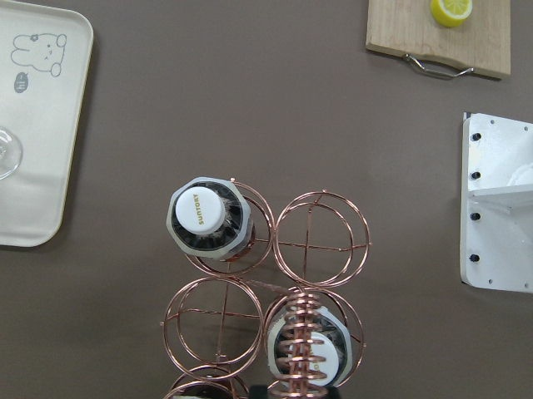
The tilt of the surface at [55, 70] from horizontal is 1 degree.
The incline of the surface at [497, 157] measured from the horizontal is 2 degrees.
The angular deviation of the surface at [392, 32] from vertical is 90 degrees.
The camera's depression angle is 76 degrees.
